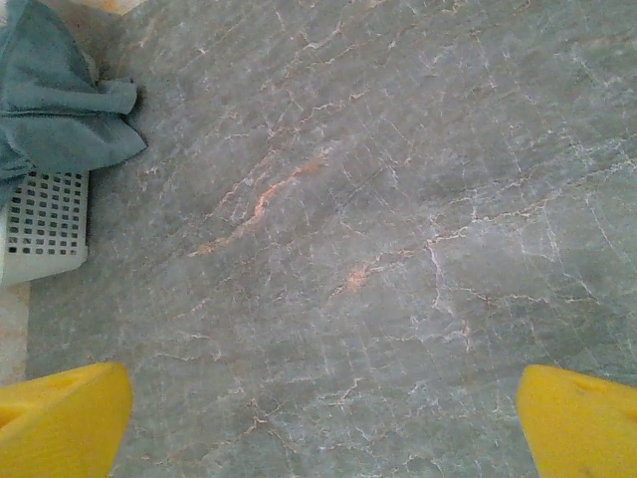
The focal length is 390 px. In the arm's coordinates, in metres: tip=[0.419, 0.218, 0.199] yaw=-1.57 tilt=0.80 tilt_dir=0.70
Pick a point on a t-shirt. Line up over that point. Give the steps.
T-shirt: pixel (60, 110)
Where the gripper would land: (482, 321)
Error right in the image: about -0.387 m
Error up in the image: about 0.205 m
Image right, in the arm's axes = (cos(yaw), sin(yaw)) = (cos(-1.57), sin(-1.57)) = (0.001, -1.000)
Image up, in the arm's axes = (-sin(yaw), cos(yaw)) = (1.000, 0.001)
Move = error right * image right + error up * image up = -0.387 * (0.001, -1.000) + 0.205 * (1.000, 0.001) = (0.205, 0.387) m
Target = tip + move = (0.419, 0.218) + (0.205, 0.387) = (0.624, 0.605) m
Length of the move = sqrt(0.205^2 + 0.387^2) = 0.438 m
Lined up already (within 0.02 m)? 0.438 >= 0.02, so no
